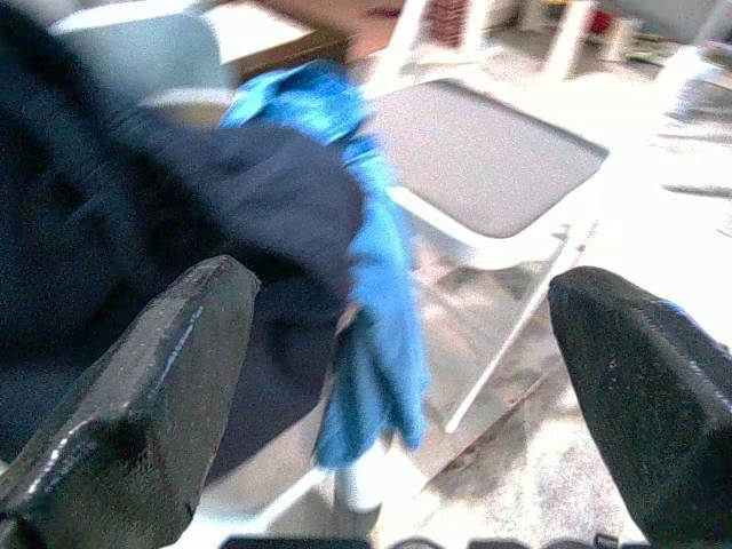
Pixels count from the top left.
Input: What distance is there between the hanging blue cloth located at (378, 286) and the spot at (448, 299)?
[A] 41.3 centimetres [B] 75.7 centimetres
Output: B
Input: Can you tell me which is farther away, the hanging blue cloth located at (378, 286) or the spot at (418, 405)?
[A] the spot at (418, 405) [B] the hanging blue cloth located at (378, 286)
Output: A
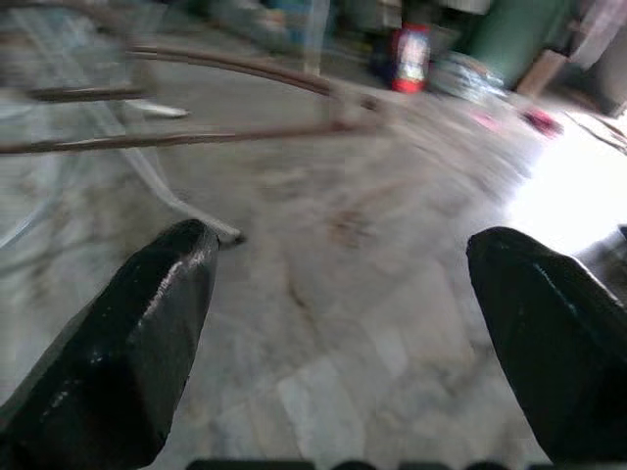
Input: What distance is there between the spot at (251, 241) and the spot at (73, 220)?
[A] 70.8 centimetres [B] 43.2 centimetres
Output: B
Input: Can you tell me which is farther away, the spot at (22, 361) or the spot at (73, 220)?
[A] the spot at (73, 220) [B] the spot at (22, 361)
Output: A
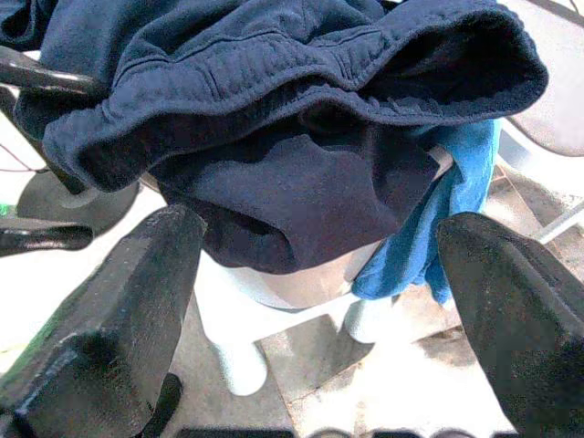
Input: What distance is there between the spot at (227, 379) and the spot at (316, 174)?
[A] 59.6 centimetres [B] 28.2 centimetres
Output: A
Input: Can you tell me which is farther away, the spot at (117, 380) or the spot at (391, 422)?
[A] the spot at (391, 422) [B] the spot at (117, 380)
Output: A
